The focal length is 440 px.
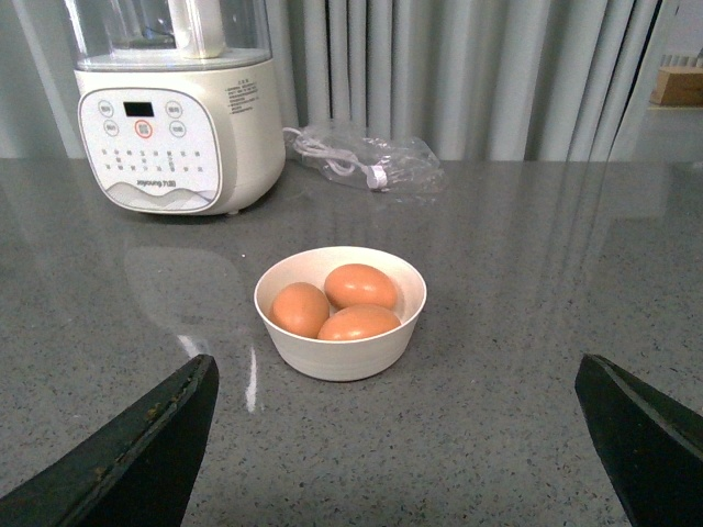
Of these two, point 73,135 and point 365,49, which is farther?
point 73,135

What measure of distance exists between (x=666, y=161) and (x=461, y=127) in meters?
0.349

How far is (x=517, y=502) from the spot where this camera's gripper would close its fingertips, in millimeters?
169

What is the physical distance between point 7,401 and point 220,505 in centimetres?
17.0

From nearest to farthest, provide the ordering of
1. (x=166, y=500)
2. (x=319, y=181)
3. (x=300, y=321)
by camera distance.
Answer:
1. (x=166, y=500)
2. (x=300, y=321)
3. (x=319, y=181)

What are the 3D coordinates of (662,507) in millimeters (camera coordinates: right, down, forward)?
(54, 42, 76)

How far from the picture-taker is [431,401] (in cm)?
27.6

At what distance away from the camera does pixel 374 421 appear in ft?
0.861

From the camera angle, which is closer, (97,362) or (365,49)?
(97,362)

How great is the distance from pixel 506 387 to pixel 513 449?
4.9 centimetres

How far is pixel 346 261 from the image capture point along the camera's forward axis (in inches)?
13.89

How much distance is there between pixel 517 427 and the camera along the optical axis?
0.258 m

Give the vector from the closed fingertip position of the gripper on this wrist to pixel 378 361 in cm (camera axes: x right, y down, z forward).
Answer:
(0.9, 3.7, 18.2)

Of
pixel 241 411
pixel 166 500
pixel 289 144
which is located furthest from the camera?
pixel 289 144

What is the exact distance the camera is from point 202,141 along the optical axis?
44.6cm

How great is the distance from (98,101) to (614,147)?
74.2 centimetres

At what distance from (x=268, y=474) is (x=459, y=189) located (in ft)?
1.583

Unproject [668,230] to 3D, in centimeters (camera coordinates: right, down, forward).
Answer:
(36.0, -4.5, 49.4)

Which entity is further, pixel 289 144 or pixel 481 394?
pixel 289 144

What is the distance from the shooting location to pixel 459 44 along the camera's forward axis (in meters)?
0.641

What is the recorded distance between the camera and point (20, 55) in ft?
2.243

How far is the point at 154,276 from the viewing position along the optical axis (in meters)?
0.413

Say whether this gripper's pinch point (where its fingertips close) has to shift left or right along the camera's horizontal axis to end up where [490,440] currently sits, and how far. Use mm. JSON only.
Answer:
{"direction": "right", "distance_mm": 71}

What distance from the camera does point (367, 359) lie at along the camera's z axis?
0.897 ft

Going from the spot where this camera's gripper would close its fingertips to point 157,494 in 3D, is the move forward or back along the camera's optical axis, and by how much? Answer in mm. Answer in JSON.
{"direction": "back", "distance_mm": 22}

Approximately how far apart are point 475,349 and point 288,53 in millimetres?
540

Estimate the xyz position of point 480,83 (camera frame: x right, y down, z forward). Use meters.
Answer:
(0.201, -0.291, 0.684)
